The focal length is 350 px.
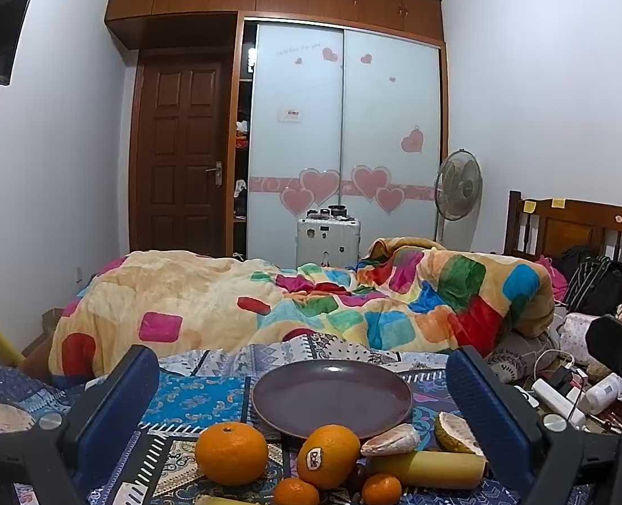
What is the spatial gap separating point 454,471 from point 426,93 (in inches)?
99.75

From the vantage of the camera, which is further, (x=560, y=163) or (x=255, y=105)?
(x=255, y=105)

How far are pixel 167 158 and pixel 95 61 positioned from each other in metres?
1.024

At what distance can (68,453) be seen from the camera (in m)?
0.054

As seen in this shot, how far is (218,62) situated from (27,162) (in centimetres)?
182.1

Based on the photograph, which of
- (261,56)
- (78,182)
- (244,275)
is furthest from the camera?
(261,56)

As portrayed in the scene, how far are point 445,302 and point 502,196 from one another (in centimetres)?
127.7

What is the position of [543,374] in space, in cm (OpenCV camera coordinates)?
(63.9, 33.5, 74.7)

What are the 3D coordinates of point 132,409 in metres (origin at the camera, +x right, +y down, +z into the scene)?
(-0.052, 0.046, 0.083)

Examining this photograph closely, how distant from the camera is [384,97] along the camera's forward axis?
2.215 metres

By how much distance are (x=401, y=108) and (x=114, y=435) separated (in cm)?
252.5

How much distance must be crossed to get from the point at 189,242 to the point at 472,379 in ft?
9.269

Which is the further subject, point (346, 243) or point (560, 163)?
point (346, 243)

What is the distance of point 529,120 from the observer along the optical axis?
1482mm

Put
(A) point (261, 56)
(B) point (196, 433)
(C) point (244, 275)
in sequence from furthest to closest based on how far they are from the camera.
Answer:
(A) point (261, 56)
(C) point (244, 275)
(B) point (196, 433)

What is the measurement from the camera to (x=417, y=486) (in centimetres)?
25.1

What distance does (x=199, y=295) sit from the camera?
839mm

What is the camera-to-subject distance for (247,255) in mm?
2266

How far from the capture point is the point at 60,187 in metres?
1.585

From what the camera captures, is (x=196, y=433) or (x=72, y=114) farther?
(x=72, y=114)

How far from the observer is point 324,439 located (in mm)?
258

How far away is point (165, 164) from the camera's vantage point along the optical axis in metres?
2.581

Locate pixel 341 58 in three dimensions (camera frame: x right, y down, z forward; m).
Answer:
(0.221, -1.346, 2.127)
